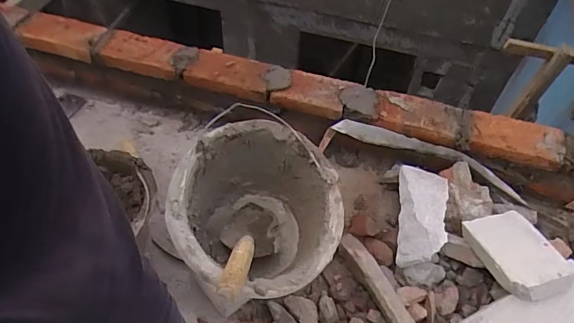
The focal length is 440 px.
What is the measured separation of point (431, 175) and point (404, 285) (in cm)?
22.3

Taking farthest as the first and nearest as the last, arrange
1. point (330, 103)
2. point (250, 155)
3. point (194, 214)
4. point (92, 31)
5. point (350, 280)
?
point (92, 31)
point (330, 103)
point (350, 280)
point (250, 155)
point (194, 214)

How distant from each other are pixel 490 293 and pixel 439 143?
29.4 cm

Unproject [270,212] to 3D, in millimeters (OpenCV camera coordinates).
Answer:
(-29, 88, 764)

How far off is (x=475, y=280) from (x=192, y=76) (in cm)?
69.7

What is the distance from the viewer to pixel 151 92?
40.98 inches

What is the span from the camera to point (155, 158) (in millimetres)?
991

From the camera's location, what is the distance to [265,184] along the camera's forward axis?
77.5 centimetres

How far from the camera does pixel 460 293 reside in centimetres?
79.3

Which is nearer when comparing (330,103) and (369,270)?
(369,270)

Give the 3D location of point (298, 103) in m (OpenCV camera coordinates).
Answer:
(0.023, -0.122, 0.927)

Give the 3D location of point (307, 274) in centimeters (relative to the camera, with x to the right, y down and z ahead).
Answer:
(2.7, 14.6, 56.9)

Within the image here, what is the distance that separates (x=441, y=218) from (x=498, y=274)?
128mm

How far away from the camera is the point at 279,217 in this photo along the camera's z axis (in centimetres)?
75.9

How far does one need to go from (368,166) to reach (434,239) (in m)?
0.27

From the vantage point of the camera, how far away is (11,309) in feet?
0.82

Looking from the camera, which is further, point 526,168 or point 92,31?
point 92,31

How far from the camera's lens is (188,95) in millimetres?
1010

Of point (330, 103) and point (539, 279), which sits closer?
point (539, 279)

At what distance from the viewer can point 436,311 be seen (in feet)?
2.50

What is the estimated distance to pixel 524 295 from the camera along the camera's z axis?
692 mm

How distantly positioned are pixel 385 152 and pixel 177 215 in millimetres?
515

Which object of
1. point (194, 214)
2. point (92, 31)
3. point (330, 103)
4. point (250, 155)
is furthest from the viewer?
point (92, 31)
